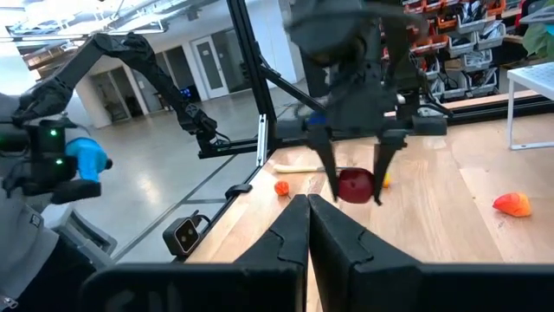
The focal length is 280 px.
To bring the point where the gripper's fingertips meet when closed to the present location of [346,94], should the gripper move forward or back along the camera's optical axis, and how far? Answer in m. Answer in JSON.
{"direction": "forward", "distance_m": 0.144}

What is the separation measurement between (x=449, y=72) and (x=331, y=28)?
2.26 m

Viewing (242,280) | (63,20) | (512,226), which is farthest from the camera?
(63,20)

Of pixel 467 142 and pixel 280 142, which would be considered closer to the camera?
pixel 467 142

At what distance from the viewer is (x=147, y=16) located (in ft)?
15.56

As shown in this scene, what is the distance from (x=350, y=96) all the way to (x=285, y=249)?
8.35 inches

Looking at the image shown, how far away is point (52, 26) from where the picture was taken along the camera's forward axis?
4590mm

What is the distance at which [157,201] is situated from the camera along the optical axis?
279.5 cm

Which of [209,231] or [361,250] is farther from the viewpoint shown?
[209,231]

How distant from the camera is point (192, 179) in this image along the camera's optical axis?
3105mm

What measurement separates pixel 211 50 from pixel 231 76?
54.9 centimetres

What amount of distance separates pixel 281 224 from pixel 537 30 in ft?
2.23

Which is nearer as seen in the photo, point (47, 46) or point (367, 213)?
point (367, 213)

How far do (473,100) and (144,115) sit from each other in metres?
5.39

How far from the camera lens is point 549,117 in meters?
0.56

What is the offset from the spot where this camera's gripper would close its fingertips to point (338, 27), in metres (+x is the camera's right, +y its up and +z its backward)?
(0.040, 0.126, -0.120)

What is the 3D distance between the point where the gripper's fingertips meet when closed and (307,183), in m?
0.47

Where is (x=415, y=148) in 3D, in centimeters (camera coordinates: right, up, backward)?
(29.0, 1.9, -58.7)

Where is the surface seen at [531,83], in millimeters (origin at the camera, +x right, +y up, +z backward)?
(344, 101, -374)

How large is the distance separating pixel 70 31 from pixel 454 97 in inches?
225.63

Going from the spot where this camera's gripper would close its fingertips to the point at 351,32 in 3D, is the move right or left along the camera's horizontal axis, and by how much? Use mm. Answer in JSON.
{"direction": "right", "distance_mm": 50}

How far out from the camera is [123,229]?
244.0 centimetres

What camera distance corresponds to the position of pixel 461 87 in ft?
6.59

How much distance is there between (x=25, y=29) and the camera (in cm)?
453.1

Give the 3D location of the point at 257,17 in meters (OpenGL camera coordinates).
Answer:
(-0.357, 2.434, -4.826)

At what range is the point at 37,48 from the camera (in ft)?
15.21

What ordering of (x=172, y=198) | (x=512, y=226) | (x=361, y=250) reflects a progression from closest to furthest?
(x=361, y=250), (x=512, y=226), (x=172, y=198)
